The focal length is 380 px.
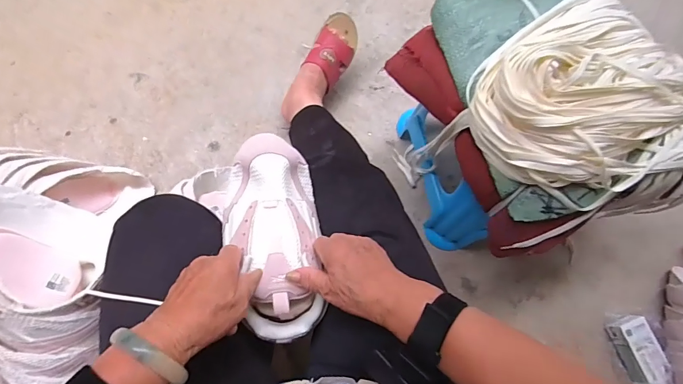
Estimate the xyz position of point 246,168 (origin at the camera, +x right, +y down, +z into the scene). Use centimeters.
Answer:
(-10.8, -2.6, 43.8)

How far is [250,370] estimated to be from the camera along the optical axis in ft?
1.377

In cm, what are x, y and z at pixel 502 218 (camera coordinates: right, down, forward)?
(21.7, 3.5, 52.0)

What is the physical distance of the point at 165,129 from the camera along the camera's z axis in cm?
82.5

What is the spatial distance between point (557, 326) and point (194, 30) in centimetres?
99.8

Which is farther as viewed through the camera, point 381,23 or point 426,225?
point 381,23

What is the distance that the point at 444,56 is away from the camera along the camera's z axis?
0.531 meters

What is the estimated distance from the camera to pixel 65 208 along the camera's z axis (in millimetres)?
496

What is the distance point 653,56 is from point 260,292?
54.5 cm

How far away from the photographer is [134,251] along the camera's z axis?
435 millimetres

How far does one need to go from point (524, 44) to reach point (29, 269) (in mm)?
649

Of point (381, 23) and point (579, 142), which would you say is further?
point (381, 23)

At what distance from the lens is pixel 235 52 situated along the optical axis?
87.6 cm

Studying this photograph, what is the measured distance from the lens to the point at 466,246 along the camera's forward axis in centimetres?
75.5

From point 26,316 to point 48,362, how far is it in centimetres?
5.8

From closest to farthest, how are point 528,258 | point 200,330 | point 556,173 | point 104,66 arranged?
point 200,330
point 556,173
point 528,258
point 104,66

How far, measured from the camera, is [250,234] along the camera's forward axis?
408 mm

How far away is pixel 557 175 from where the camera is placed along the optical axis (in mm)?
464

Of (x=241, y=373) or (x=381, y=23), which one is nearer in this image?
(x=241, y=373)

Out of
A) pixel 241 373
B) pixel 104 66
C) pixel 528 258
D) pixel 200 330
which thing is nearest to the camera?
pixel 200 330

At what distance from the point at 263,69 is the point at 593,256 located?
793 mm

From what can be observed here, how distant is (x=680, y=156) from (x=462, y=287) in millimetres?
408

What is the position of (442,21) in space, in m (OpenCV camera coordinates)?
(0.139, -0.235, 0.530)
